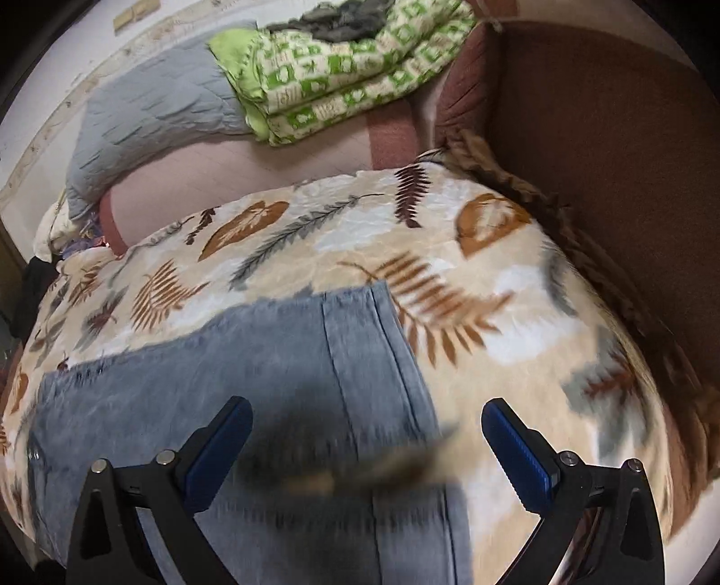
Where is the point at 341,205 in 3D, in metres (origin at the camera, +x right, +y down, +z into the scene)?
(-0.036, -0.175, 0.411)

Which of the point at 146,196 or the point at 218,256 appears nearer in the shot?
the point at 218,256

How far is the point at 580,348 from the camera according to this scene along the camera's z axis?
0.22 metres

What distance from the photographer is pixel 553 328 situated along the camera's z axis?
236 mm

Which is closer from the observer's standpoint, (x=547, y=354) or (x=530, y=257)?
(x=547, y=354)

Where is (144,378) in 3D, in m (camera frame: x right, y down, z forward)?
(-0.264, 0.074, 0.248)

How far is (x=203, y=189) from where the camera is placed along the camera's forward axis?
1.517 feet

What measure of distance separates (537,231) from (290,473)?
1.330 ft

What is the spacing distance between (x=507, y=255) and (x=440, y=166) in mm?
263

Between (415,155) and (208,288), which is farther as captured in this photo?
(415,155)

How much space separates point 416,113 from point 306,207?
1.060 feet

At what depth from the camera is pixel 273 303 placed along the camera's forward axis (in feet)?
0.96

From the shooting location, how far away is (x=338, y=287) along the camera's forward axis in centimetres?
30.0

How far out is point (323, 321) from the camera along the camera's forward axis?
0.888 ft

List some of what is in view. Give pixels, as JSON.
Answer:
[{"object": "green patterned quilt", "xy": [342, 67]}]

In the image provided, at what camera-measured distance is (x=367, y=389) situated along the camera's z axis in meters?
0.22

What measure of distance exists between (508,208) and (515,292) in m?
0.16

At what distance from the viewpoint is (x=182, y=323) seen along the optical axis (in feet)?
0.98
